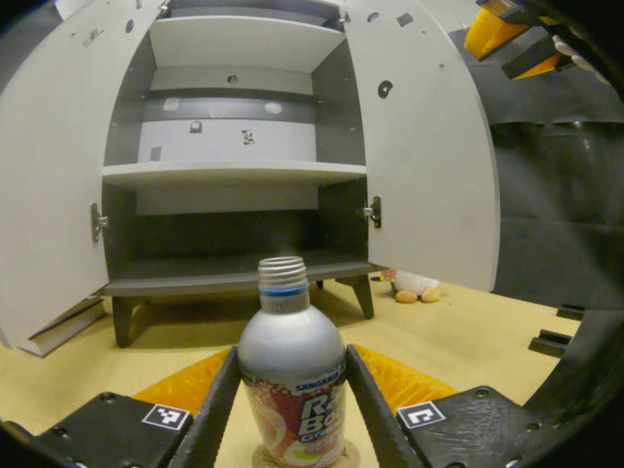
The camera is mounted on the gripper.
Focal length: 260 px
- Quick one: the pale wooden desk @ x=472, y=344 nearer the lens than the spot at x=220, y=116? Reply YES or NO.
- YES
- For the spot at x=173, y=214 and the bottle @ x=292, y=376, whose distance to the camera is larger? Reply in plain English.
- Of the two, the spot at x=173, y=214 and the bottle @ x=292, y=376, the farther is the spot at x=173, y=214.
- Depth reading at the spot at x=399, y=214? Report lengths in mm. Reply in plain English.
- The camera sees the spot at x=399, y=214 at a depth of 376 mm.
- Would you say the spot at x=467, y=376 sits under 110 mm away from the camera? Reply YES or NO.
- NO
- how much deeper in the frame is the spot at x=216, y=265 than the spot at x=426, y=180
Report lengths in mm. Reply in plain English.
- The camera's distance to the spot at x=216, y=265 is greater than its distance to the spot at x=426, y=180 by 146 mm.
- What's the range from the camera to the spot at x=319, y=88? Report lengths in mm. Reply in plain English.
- The estimated depth of the spot at x=319, y=88 from the camera is 611 mm.
